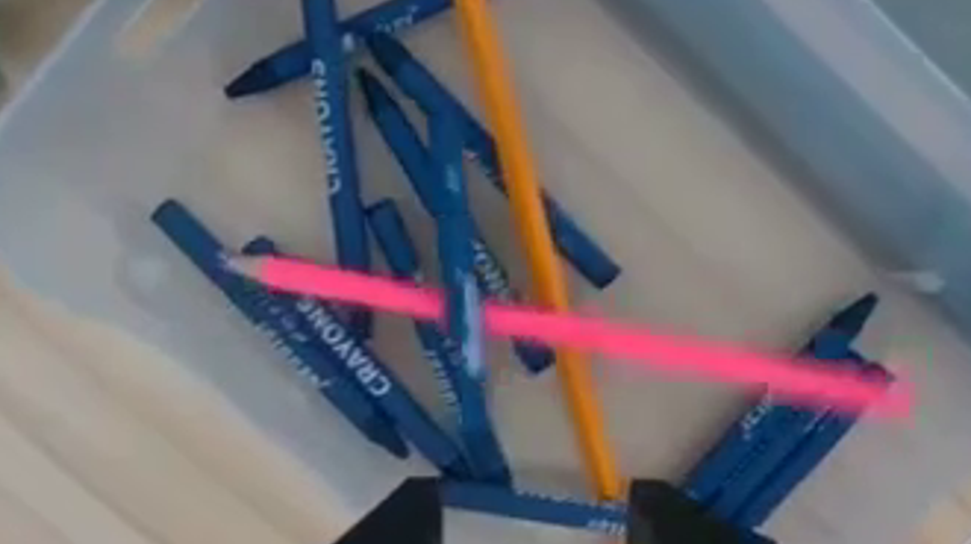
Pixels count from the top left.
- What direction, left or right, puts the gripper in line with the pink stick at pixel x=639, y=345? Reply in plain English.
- The lateral correction needed for the pink stick at pixel x=639, y=345 is to the right.
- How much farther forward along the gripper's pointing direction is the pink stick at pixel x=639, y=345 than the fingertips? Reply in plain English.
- The gripper's remaining advance to be level with the pink stick at pixel x=639, y=345 is 13.4 cm.
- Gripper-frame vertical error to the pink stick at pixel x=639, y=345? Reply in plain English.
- The up/down move of the end effector in its own frame that lines it up with the pink stick at pixel x=639, y=345 is 2.9 cm down.
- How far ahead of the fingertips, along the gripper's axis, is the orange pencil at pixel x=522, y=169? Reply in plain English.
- For the fingertips to be even with the orange pencil at pixel x=522, y=169, the arm must advance 13.5 cm.
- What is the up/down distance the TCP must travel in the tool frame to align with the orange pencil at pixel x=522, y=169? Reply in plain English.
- On the wrist cam picture, the orange pencil at pixel x=522, y=169 is away from where the fingers aim, vertically, by 1.6 cm up.
